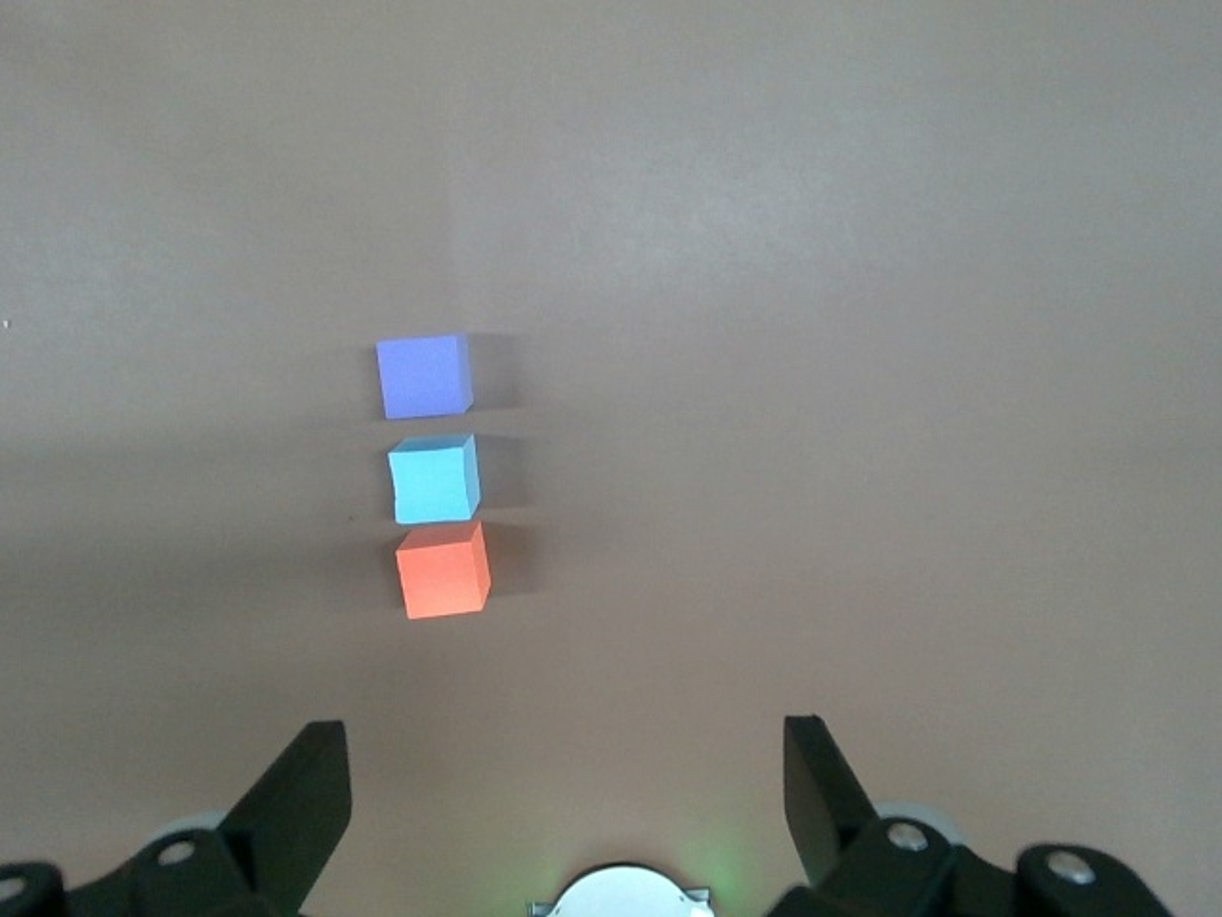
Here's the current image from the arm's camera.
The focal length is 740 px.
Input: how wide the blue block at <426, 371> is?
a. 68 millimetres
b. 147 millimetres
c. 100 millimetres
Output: a.
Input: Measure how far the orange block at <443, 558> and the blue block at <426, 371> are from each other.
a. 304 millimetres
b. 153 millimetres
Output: b.
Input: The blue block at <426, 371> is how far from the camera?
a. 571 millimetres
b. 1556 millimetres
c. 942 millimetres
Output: a.
